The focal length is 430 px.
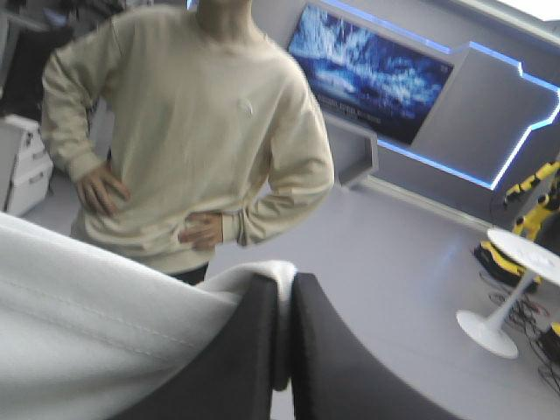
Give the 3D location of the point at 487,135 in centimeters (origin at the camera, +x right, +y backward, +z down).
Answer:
(198.7, -414.3, -51.9)

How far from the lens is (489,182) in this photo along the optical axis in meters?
4.281

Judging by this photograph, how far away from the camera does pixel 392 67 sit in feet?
13.025

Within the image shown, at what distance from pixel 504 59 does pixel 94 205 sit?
4.073 metres

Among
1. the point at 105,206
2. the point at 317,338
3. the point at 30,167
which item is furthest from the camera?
the point at 30,167

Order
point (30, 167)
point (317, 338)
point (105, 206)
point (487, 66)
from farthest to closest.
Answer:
1. point (487, 66)
2. point (30, 167)
3. point (105, 206)
4. point (317, 338)

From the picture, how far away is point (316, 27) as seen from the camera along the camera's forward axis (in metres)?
3.858

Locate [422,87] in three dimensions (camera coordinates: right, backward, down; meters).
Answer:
(1.328, -4.027, -0.944)

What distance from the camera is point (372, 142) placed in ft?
13.043

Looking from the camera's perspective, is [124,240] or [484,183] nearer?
[124,240]

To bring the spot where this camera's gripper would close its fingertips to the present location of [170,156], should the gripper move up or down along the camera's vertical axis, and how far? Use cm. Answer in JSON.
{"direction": "up", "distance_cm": 10.4}

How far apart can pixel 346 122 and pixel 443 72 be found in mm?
990

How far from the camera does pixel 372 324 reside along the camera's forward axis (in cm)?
235.6

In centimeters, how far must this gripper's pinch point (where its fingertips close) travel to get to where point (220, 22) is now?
84.3

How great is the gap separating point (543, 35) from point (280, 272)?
4639 mm

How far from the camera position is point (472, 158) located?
13.793 ft

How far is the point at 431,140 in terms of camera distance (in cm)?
415.7

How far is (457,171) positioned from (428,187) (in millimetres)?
315

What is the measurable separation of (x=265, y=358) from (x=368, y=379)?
1.9 centimetres

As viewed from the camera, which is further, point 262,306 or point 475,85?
point 475,85

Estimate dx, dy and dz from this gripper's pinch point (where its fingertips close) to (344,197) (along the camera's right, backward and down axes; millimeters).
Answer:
(598, -3829, 37)

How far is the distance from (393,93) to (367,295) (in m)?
2.170

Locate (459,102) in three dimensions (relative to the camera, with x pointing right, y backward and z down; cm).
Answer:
(168.7, -405.8, -81.1)

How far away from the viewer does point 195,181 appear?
0.948 metres

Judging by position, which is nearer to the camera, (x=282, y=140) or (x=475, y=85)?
(x=282, y=140)

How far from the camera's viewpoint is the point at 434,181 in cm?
425.8

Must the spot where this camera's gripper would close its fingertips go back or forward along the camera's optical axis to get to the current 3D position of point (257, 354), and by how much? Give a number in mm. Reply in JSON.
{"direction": "back", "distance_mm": 44}
